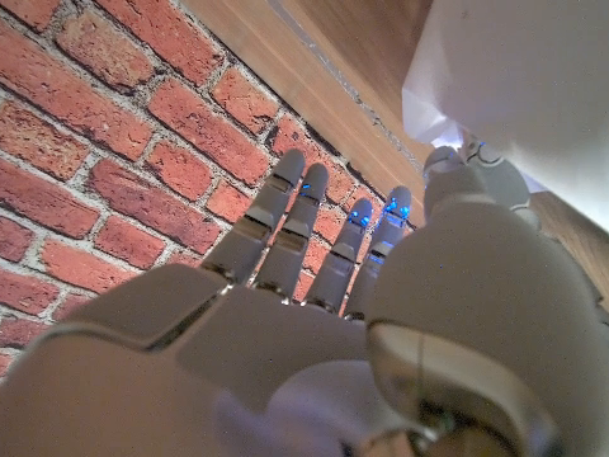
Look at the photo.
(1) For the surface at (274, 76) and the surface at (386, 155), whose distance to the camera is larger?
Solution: The surface at (274, 76).
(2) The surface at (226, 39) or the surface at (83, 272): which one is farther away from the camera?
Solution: The surface at (83, 272).
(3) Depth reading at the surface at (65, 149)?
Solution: 419 millimetres.
